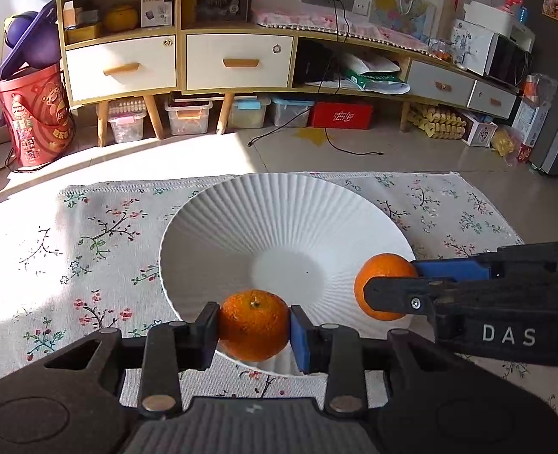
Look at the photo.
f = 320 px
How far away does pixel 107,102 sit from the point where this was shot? Approx. 91.1 centimeters
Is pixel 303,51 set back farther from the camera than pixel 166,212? Yes
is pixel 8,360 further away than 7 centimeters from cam Yes
